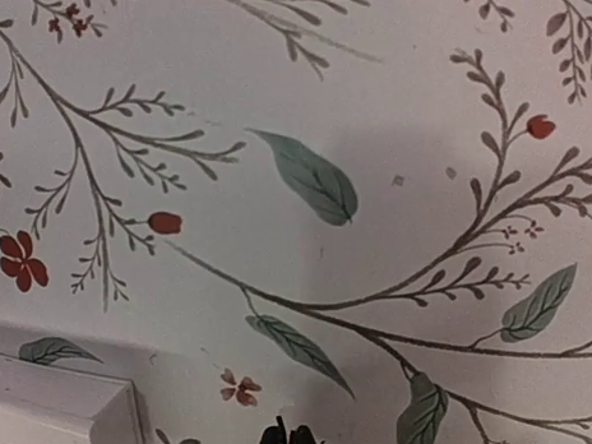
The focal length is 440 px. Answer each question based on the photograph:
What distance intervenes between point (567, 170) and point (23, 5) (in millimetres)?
141

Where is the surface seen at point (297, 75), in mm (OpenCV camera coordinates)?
(1, -30, 87)

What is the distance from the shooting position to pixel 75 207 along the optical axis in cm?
9.9

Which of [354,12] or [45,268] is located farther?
[45,268]

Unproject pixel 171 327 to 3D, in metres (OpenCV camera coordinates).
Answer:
(-0.030, 0.026, 0.102)

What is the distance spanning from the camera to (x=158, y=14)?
0.288 feet

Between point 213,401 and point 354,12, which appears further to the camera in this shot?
point 213,401

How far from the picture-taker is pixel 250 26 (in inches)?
3.40

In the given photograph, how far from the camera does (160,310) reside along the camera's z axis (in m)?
0.101

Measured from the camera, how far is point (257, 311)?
98 millimetres

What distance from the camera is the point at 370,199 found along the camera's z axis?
0.090m

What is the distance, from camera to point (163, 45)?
89 millimetres

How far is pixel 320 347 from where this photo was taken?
0.098 m

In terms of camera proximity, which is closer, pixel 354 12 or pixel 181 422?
pixel 354 12

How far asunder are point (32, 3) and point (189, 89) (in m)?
0.054

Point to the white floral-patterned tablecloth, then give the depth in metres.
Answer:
(382, 107), 0.087 metres

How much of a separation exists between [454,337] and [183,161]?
0.074 metres

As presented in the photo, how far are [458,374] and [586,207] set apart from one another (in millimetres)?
49
